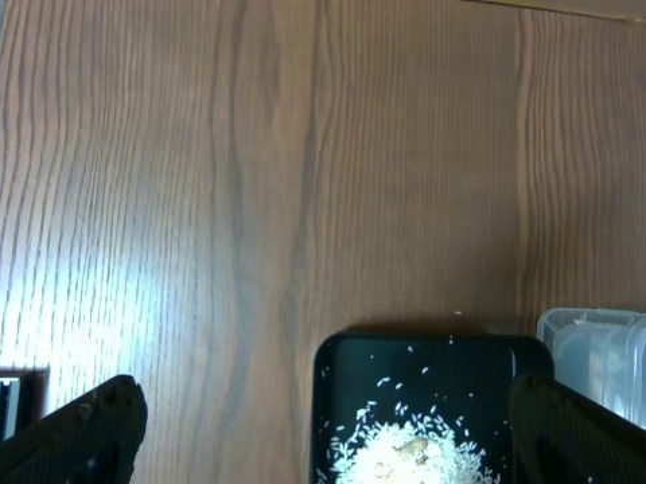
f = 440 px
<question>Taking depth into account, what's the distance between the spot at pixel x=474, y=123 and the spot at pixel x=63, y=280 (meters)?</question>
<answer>approximately 0.373 m</answer>
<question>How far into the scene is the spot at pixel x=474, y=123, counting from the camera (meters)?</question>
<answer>approximately 0.397 m</answer>
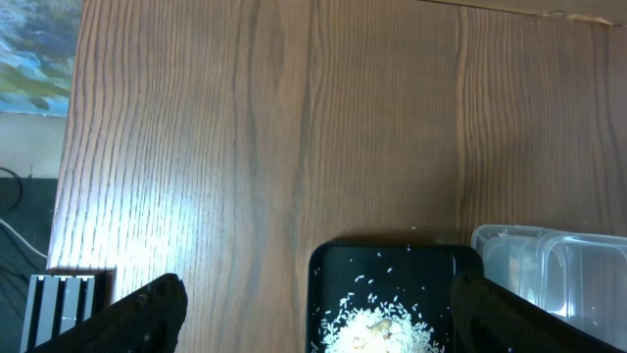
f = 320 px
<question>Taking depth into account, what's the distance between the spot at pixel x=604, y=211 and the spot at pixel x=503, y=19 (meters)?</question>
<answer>approximately 0.286 m</answer>
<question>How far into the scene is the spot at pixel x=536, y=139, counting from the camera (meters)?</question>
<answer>approximately 0.409 m</answer>
